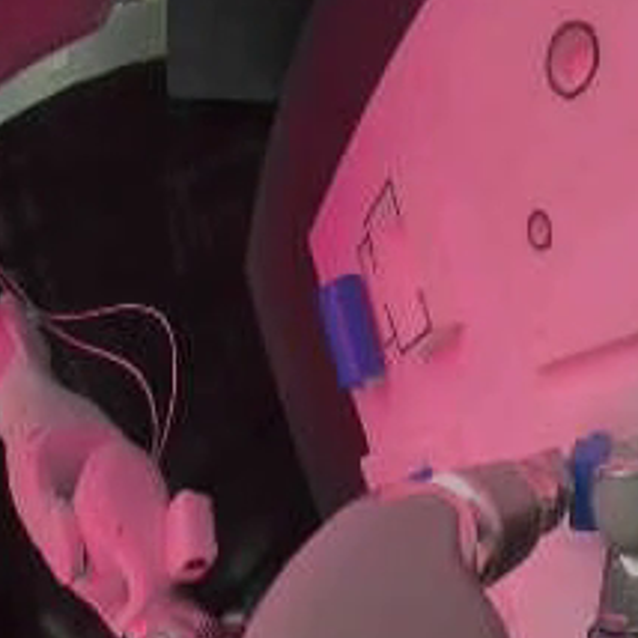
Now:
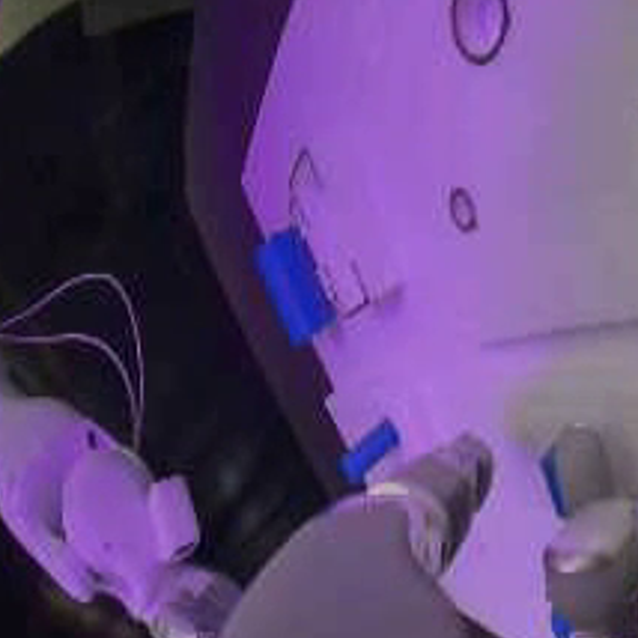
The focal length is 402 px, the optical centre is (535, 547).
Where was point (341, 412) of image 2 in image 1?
[377, 468]
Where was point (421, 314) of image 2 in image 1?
[481, 346]
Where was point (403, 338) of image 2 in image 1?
[457, 377]
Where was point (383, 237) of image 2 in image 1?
[451, 270]
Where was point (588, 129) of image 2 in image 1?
out of view
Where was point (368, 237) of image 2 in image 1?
[438, 267]
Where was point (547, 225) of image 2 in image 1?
[623, 233]
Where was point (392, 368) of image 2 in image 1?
[439, 412]
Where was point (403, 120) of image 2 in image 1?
[490, 153]
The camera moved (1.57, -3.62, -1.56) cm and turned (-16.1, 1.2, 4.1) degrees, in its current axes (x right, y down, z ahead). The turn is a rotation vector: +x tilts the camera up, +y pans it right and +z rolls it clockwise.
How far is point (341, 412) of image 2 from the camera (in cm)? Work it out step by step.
Same point in image 1: (377, 468)
Lens distortion: too large to triangulate
Depth by eye ≈ 30.2 cm
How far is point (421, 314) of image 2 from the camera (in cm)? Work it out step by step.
Same point in image 1: (481, 346)
Lens distortion: too large to triangulate
Depth by eye ≈ 16.9 cm
